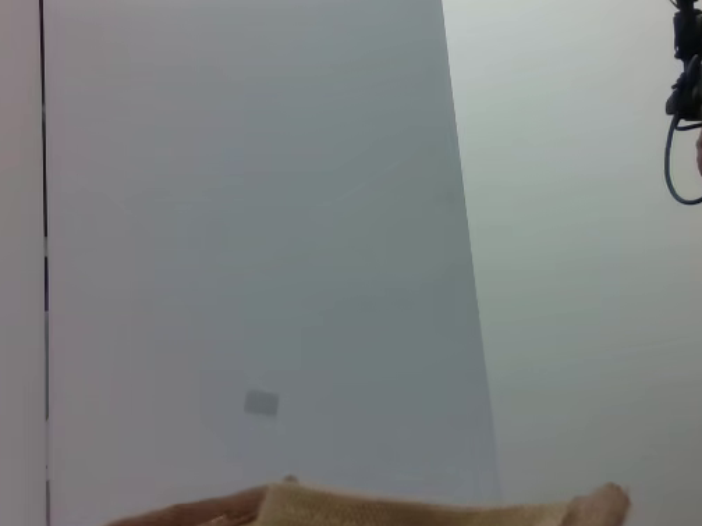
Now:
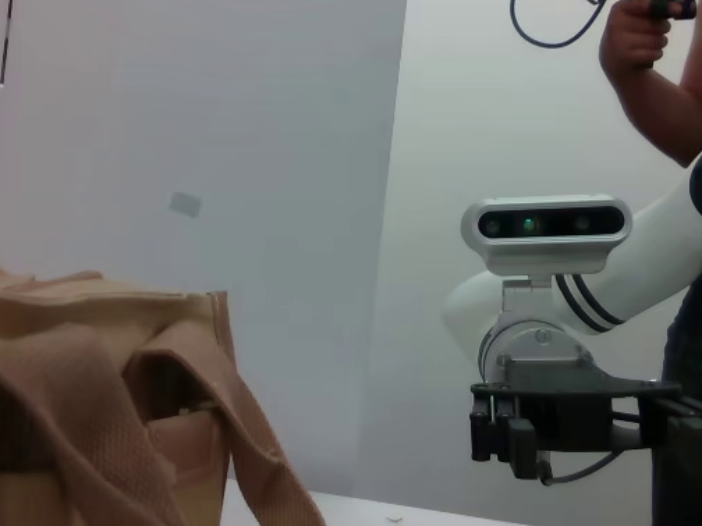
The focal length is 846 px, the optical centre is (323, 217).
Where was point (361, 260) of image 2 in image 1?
[474, 431]
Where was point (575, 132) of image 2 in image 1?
[660, 237]
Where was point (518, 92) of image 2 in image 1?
[587, 208]
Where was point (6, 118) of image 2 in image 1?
[55, 348]
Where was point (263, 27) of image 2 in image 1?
[311, 193]
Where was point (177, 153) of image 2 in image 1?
[243, 348]
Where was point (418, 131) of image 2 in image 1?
[491, 269]
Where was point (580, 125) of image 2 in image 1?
[662, 229]
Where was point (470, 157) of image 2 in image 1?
[553, 286]
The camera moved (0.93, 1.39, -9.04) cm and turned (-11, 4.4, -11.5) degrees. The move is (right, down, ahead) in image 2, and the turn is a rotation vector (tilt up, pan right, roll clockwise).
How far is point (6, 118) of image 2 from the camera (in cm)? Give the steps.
Match in image 1: (55, 348)
Lens distortion: small
With the camera's turn undone = (55, 348) rotated by (11, -4.4, 11.5) degrees = (-22, 123)
Parallax in x = -22 − 6 = -28 px
Pixels from centre = -22 − 323 = -345 px
Depth = (focal length × move right − pixels from centre × move ahead) ÷ parallax = (846 × 0.93 − (-345) × (-9.04)) ÷ (-28) = (786.78 − 3118.8) ÷ (-28) = -2332.02 ÷ (-28) = 83.3 cm
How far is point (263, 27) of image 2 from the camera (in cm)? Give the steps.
Match in image 1: (311, 193)
Lens distortion: small
With the camera's turn undone = (311, 193) rotated by (11, -4.4, 11.5) degrees = (267, 19)
Parallax in y = 19 − 27 = -8 px, too small to triangulate
Depth ≈ 84.8 cm
